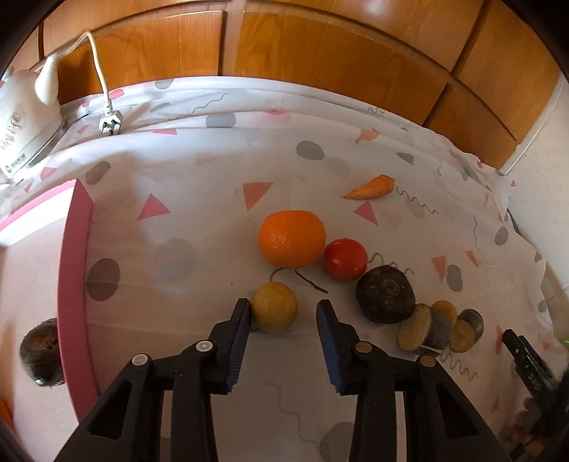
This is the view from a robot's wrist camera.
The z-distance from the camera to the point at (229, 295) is 0.126 m.
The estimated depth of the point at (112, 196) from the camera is 0.138 m.
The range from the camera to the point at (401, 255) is 0.173 m.
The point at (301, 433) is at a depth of 0.090 m.
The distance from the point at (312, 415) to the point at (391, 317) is 0.079 m.
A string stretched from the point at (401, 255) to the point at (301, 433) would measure 0.160 m.
